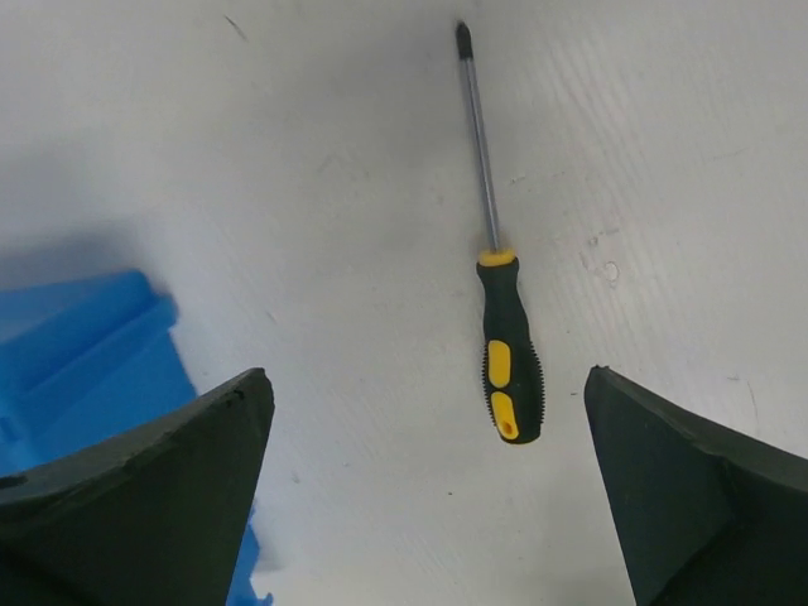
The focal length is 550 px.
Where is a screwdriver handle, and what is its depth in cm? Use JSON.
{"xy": [514, 394], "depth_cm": 27.1}
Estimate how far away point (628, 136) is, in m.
0.247
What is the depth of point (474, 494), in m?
0.333
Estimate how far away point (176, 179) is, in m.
0.275
